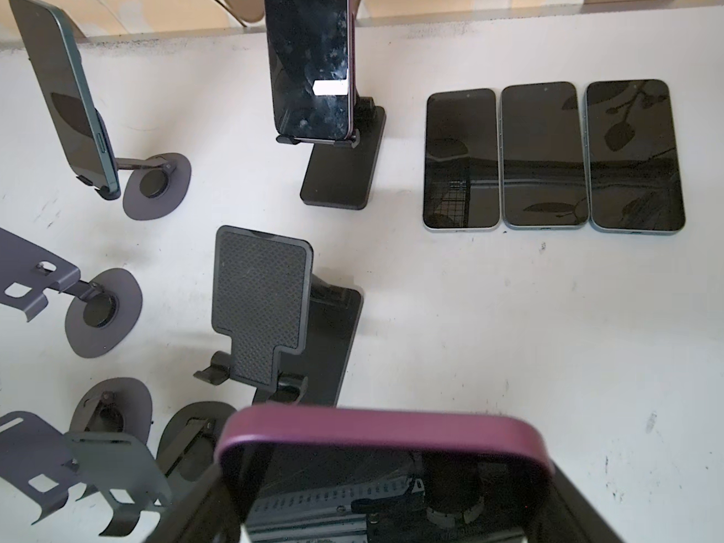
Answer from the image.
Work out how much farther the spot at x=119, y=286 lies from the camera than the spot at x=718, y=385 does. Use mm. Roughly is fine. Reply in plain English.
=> The offset in depth of the spot at x=119, y=286 relative to the spot at x=718, y=385 is 151 mm.
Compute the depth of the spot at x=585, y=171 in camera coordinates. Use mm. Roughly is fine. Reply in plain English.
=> From the viewpoint of this photo, the spot at x=585, y=171 is 319 mm away.
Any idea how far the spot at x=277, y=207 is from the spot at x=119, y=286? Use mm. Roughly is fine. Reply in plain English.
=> As the crow flies, the spot at x=277, y=207 to the spot at x=119, y=286 is 182 mm.
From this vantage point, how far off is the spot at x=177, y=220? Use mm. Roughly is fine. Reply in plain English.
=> The camera's distance to the spot at x=177, y=220 comes out to 418 mm.
